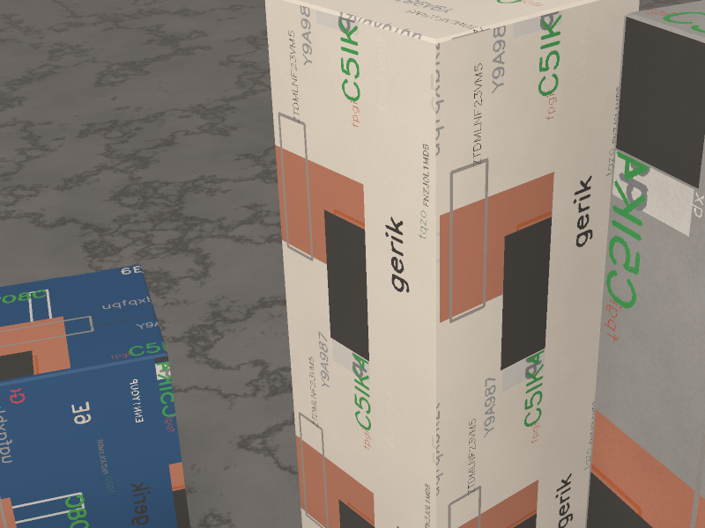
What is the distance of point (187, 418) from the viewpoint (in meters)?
0.48

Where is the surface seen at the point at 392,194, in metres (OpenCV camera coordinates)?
(0.010, -0.018, 0.284)

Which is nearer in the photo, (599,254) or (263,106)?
(599,254)

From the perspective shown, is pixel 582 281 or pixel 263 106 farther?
pixel 263 106

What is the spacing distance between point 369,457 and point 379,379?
0.03 metres

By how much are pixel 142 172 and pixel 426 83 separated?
1.652ft

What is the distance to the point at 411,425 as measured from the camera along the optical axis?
1.020 feet

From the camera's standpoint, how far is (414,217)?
0.919 feet

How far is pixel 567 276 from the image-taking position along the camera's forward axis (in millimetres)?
317

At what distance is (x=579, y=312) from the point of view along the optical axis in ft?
1.07

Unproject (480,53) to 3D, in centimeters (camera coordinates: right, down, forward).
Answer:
(3.1, -5.0, 26.4)

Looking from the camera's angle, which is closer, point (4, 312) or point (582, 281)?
point (582, 281)

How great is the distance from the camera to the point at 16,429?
0.38 metres

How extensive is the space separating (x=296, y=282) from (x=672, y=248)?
0.401ft

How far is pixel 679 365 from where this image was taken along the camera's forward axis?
26.4 cm

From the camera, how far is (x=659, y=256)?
261 millimetres

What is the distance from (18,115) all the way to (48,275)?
0.942 ft

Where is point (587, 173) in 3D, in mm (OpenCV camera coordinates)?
(65, -25, 306)

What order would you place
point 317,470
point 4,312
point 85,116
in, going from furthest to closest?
point 85,116
point 4,312
point 317,470

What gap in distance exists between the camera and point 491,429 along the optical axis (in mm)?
318

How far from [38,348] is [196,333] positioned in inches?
6.38

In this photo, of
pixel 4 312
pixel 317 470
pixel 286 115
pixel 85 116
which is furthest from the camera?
pixel 85 116

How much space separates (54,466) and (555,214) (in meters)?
0.20
